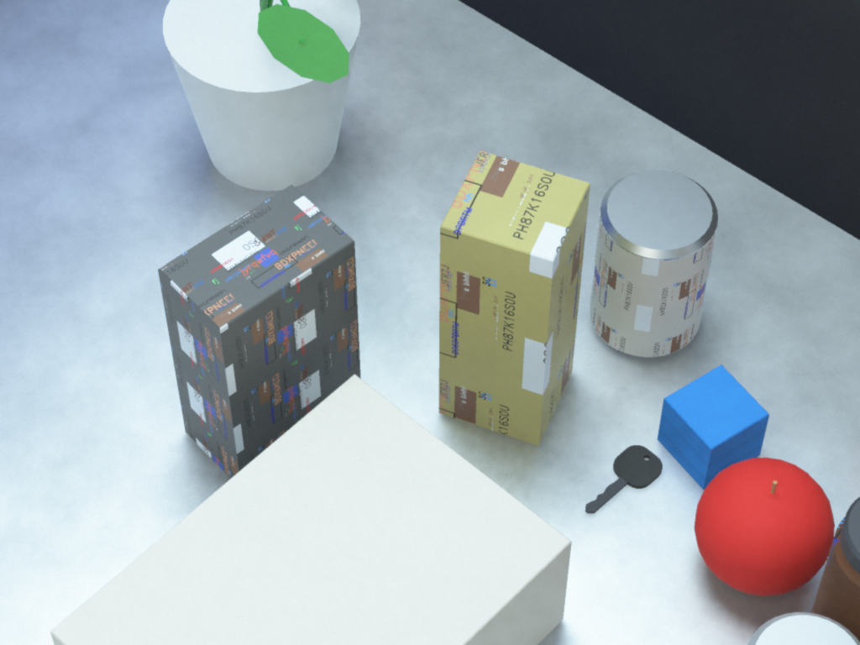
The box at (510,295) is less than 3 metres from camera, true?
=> Yes
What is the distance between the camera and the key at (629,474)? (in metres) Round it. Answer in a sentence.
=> In camera coordinates, the key at (629,474) has a depth of 1.3 metres.
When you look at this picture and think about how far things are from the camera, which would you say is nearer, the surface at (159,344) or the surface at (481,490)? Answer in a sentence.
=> Measured from the camera, the closer of the surface at (159,344) and the surface at (481,490) is the surface at (481,490).
